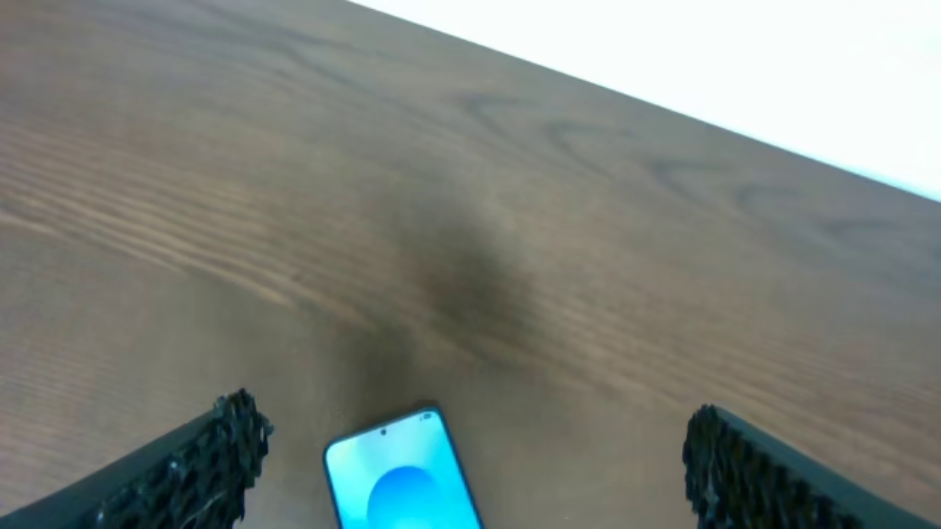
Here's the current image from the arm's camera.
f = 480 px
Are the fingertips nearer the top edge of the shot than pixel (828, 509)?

Yes.

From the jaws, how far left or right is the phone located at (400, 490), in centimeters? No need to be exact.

About 4 cm left, I think.

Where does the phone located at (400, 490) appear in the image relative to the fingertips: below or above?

In the image, the phone located at (400, 490) is below the fingertips.

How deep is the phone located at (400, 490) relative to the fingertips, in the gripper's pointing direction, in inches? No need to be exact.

5 in.

